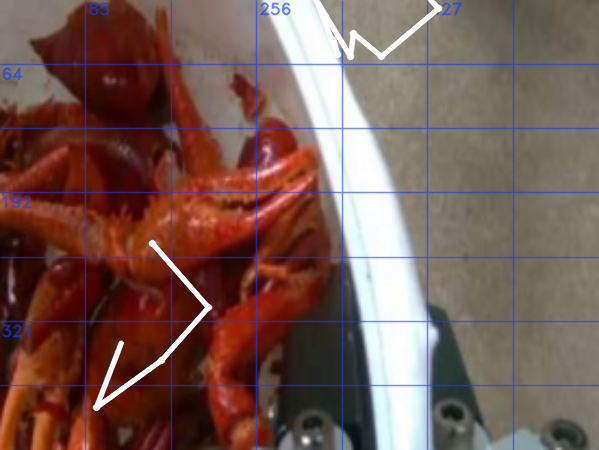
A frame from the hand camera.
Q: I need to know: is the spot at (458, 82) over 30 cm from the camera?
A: Yes.
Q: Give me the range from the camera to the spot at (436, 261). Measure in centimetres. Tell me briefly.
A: It's roughly 70.2 cm from the lens.
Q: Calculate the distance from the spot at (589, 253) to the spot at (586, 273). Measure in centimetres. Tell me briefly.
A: Close to 1.9 cm.
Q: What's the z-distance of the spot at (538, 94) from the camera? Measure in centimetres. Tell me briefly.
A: Around 65.3 cm.
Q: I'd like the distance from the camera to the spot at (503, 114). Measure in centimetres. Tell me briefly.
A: 66.8 cm from the camera.
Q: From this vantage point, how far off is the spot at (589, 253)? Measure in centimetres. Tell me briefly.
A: Approximately 63.0 cm.
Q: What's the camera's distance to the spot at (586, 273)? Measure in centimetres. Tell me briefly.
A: Close to 63.1 cm.
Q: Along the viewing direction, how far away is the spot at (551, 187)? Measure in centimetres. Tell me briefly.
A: About 64.6 cm.
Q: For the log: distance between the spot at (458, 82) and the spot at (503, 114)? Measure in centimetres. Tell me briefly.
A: Estimated: 6.4 cm.
